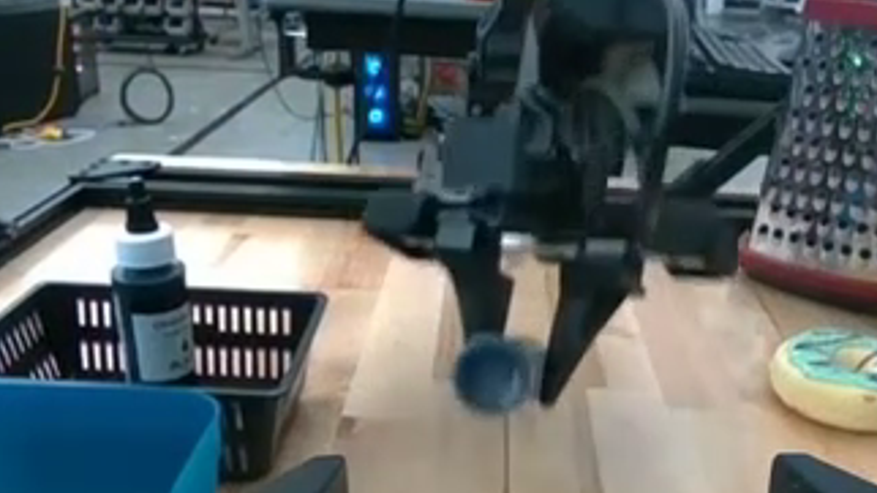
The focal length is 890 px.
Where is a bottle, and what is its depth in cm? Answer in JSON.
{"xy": [153, 311], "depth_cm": 41.9}
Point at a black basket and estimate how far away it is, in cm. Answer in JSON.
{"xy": [50, 341], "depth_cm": 46.1}
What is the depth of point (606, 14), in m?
0.37
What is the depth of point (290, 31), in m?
1.15
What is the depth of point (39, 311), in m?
0.45
